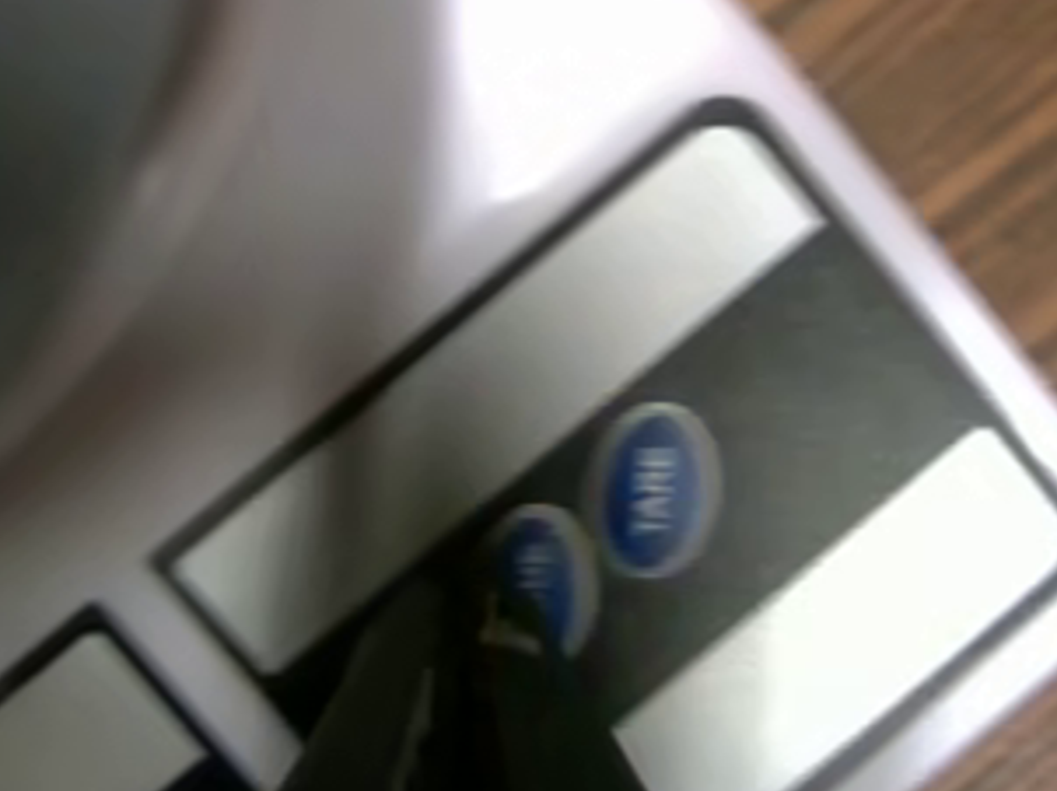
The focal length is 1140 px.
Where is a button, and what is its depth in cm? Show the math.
Pixel: (659, 477)
Edges: (654, 404), (654, 575)
Size in the image = 575 − 404 = 171 px
Real size ≈ 1.6 cm
Depth = focal length × real size ÷ size in the image = 1140 × 1.6 ÷ 171 = 10.7 cm
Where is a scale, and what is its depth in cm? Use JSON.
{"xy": [565, 316], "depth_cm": 10.2}
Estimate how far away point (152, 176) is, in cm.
10.3
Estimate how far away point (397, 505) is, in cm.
10.2
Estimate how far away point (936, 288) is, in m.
0.103
